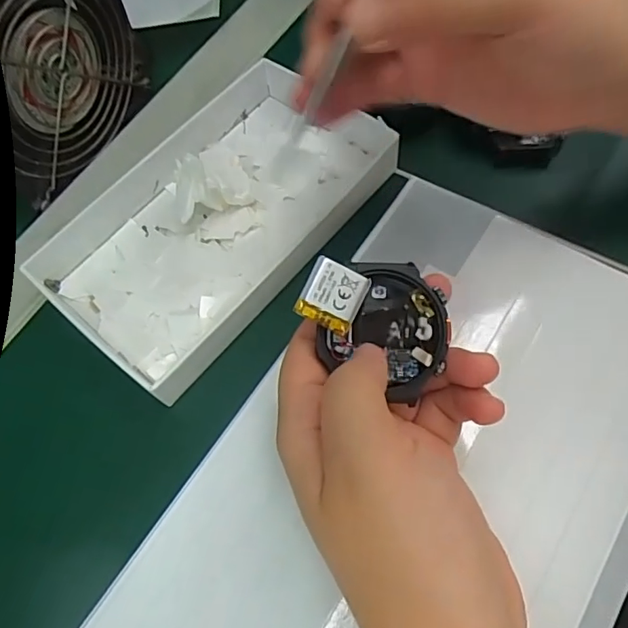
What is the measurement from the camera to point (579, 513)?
213 millimetres

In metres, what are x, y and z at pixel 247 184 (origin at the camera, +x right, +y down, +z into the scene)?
(-0.035, -0.069, 0.281)

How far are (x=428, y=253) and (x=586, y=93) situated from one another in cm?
10.1

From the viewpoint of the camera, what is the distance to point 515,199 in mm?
304

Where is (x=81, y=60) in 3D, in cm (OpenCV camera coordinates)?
(-12.6, -13.8, 28.9)

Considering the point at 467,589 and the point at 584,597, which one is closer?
the point at 467,589

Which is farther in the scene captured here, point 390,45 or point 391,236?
point 391,236

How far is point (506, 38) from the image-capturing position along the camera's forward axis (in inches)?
6.74

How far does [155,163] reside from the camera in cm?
29.1

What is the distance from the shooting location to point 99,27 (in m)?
0.29

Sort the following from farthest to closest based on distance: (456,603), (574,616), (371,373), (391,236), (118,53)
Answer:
(118,53), (391,236), (574,616), (371,373), (456,603)

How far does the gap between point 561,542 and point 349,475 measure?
117 mm

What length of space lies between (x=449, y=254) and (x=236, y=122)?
0.15 meters

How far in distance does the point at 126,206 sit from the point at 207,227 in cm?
4.8

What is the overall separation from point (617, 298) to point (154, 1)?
462 mm

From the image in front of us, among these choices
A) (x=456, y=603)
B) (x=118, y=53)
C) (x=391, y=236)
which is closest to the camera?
(x=456, y=603)

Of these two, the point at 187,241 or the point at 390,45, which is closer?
the point at 390,45

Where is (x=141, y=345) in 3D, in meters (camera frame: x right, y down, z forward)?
(-0.083, 0.015, 0.255)

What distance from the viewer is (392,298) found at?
0.681 feet

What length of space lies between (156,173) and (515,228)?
0.19m

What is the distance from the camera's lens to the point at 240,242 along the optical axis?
0.904 ft

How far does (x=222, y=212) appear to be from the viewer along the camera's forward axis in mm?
283

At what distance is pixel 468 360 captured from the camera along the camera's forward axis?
0.19 metres
